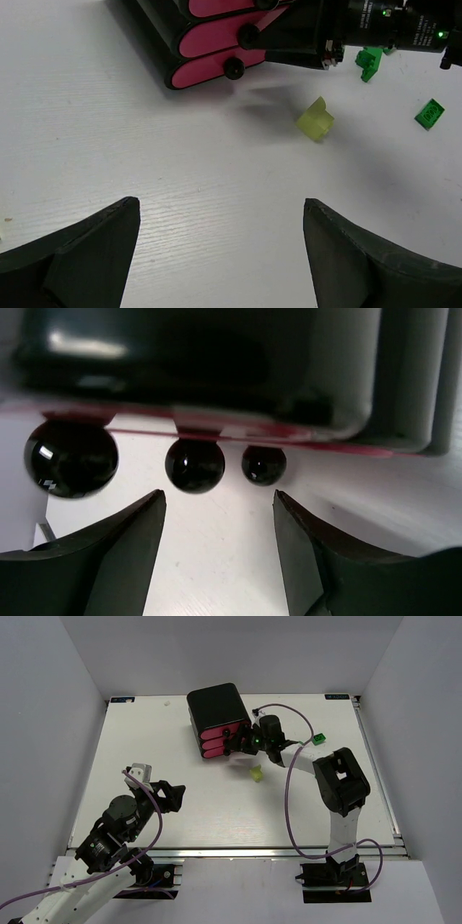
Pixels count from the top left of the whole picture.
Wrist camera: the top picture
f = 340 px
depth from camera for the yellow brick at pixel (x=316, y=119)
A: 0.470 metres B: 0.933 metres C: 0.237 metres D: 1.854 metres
A
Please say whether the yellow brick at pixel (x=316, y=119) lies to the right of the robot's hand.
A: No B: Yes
B
